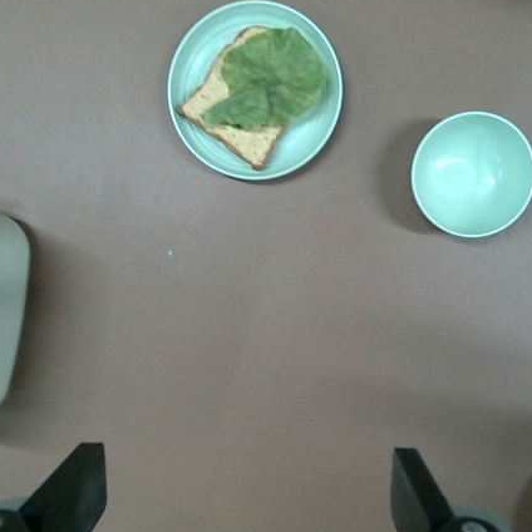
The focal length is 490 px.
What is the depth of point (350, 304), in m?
0.59
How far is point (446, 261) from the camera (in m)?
0.59
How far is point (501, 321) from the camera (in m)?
0.59
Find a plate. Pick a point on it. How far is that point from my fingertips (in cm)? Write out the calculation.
Where the fingertips would meet: at (249, 474), depth ≈ 16.4 cm
Plate: at (216, 30), depth ≈ 55.8 cm
Ahead = object depth - fingertip depth = 55.8 - 16.4 = 39.4 cm
Right of the fingertips ≈ -6.3 cm
Down from the fingertips ≈ -36.2 cm
Distance = √(ahead² + right² + down²) = √(39.4² + (-6.3)² + (-36.2)²) = 53.9 cm
